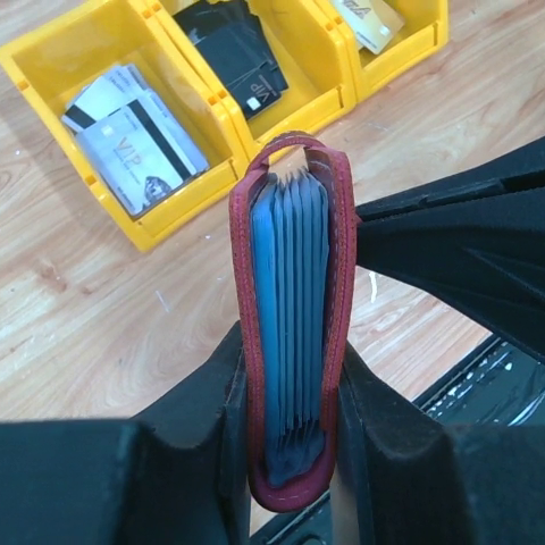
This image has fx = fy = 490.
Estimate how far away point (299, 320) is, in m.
0.098
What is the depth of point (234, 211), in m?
0.090
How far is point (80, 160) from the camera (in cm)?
36.4
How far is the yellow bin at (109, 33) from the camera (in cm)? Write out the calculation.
Real size ≈ 11.8 cm
Edges: (66, 154), (190, 66)
Apparent size = √((190 − 66)² + (154 − 66)²) = 152 px
Depth = focal length × real size ÷ apparent size = 490 × 11.8 ÷ 152 = 38.0 cm
